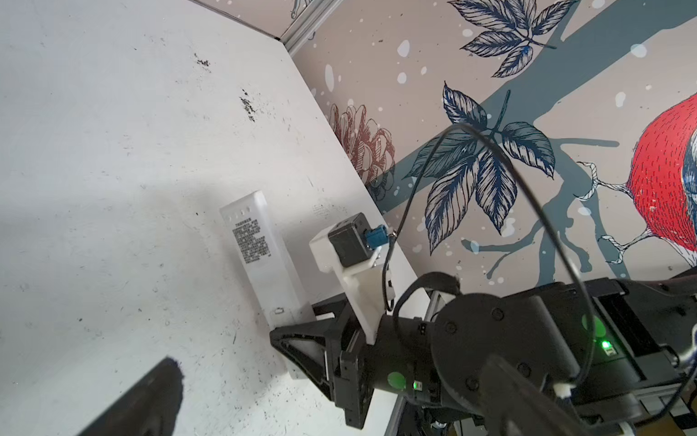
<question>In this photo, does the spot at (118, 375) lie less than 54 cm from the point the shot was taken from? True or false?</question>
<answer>true</answer>
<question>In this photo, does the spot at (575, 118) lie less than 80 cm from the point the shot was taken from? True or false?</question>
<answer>true</answer>
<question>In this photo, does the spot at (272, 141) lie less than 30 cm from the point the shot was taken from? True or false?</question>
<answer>false</answer>
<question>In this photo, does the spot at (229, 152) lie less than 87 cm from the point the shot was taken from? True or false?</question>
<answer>true</answer>
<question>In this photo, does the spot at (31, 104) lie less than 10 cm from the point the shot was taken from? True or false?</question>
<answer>false</answer>
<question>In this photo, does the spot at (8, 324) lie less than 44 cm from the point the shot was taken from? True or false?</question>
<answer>true</answer>
